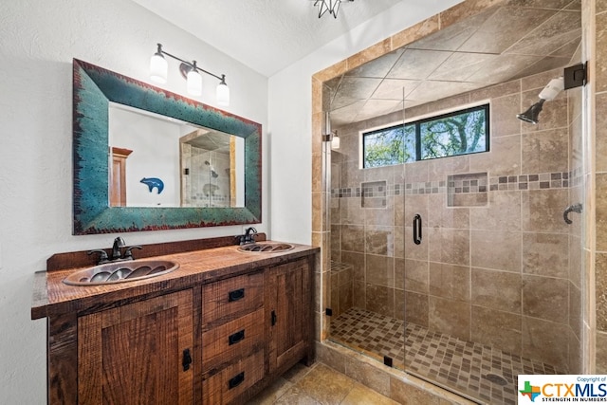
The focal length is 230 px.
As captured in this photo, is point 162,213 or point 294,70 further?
point 294,70

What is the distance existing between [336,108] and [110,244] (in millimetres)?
1933

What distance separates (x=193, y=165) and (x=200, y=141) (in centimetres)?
20

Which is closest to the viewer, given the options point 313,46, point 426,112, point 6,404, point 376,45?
point 6,404

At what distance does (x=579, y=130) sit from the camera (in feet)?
3.94

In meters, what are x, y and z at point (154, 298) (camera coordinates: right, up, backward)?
(-0.63, -0.40, -0.96)

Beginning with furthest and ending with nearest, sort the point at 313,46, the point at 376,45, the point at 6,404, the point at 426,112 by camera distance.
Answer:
the point at 426,112, the point at 313,46, the point at 376,45, the point at 6,404

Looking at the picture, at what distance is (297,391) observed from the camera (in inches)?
58.6

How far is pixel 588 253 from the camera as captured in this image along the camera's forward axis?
3.24ft

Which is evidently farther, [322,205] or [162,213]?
[322,205]

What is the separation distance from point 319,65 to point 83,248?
203 centimetres

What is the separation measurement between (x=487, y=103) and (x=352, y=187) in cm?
136

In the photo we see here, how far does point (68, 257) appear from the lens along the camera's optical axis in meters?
1.18

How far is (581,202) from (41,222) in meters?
2.64

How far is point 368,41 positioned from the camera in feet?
5.36

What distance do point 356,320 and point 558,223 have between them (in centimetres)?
179

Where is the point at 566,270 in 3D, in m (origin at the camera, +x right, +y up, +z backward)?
(1.79, -0.46, -1.56)

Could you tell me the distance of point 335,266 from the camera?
2061 millimetres

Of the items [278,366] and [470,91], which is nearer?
[278,366]

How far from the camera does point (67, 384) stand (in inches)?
30.1

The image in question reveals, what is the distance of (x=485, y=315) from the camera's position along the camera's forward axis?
6.47 feet

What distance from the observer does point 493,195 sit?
76.9 inches

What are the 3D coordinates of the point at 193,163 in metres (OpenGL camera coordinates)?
(-0.83, 0.29, -1.73)
